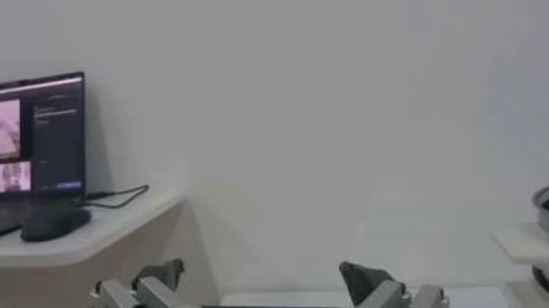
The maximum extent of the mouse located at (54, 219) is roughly 8.9 cm.
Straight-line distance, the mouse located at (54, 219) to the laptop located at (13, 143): 37.5 cm.
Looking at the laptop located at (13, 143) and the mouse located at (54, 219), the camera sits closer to the mouse.
